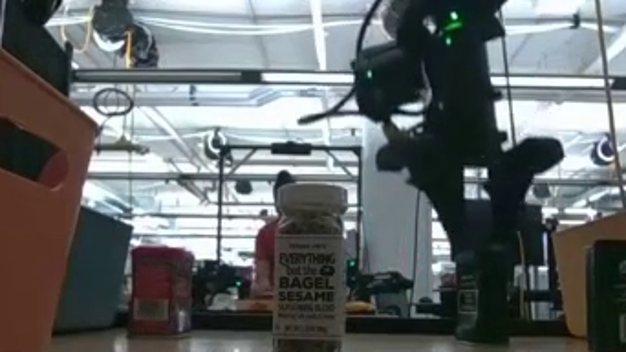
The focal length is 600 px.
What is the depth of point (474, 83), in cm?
55.0
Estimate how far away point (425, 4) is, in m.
0.565
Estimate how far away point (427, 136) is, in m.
0.516
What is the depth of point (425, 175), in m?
0.529
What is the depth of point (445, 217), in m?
0.543
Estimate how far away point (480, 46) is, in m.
0.561
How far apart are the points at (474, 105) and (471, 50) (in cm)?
5.4
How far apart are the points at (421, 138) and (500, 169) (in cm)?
11.2
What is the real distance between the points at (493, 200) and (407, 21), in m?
0.191
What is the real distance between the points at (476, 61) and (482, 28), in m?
0.033
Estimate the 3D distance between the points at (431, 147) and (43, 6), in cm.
33.9
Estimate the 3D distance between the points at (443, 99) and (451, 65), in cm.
3.2
